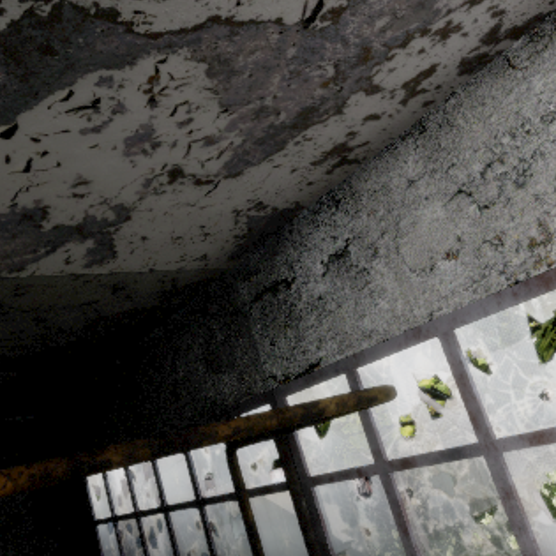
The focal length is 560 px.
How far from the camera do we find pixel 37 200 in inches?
188

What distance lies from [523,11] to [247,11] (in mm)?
2277

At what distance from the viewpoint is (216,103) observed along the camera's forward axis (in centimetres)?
442

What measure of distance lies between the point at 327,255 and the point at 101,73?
361 cm

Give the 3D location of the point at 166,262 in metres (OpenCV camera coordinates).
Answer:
(-1.44, -0.18, 7.04)

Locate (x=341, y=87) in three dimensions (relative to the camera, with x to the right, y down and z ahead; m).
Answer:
(0.46, -1.50, 4.83)

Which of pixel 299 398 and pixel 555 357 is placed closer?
pixel 555 357

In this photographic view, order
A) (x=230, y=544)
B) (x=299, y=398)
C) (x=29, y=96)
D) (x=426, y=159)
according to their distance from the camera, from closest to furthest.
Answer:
1. (x=29, y=96)
2. (x=426, y=159)
3. (x=230, y=544)
4. (x=299, y=398)

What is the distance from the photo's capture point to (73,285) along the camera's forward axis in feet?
22.1

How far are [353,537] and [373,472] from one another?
13.9 metres

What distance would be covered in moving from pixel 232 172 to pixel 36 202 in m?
1.84

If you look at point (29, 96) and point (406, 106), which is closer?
point (29, 96)

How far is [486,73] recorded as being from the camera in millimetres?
5301

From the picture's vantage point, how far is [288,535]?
55.9ft

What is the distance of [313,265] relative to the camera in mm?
6869

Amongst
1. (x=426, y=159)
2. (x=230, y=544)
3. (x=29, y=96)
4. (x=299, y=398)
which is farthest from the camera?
(x=299, y=398)

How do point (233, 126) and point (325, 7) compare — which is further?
point (233, 126)

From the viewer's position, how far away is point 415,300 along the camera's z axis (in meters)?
5.84

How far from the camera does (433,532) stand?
20.2 m

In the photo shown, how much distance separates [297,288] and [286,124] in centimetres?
250

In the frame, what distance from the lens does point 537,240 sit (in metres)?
4.99

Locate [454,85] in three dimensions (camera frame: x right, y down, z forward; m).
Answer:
(1.48, -1.65, 5.43)

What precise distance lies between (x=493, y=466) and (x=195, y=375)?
4855 millimetres
